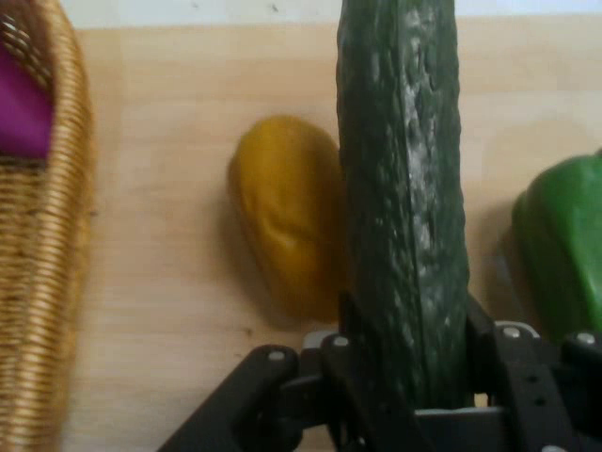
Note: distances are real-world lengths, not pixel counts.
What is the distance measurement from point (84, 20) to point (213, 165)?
121 mm

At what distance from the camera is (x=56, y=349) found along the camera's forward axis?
20.3cm

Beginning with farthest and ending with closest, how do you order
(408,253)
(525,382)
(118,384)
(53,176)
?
(118,384) > (53,176) > (408,253) > (525,382)

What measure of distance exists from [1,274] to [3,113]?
73mm

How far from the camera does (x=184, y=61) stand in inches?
12.15

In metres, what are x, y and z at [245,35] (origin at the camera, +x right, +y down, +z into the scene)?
(-0.031, -0.105, 0.314)

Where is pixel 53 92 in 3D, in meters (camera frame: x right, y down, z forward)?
(-0.117, -0.062, 0.270)

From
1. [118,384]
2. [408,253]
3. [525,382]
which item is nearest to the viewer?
[525,382]

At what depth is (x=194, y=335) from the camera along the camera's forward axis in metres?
0.260

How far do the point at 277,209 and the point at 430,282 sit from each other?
0.088 meters

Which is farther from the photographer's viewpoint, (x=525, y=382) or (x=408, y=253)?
(x=408, y=253)

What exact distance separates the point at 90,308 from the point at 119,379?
0.036 m

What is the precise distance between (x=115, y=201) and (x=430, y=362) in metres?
0.193

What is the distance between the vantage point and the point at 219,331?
26.0 cm

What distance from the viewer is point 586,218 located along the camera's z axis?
0.204 metres

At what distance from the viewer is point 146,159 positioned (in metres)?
0.290

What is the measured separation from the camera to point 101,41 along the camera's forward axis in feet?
1.034

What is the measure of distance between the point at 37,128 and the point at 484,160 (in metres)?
0.212

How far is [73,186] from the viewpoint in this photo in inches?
8.43

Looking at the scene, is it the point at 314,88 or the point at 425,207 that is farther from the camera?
the point at 314,88

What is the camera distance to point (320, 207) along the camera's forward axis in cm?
21.8

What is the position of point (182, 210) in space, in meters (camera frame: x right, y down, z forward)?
(-0.059, -0.007, 0.281)

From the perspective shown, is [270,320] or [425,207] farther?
[270,320]
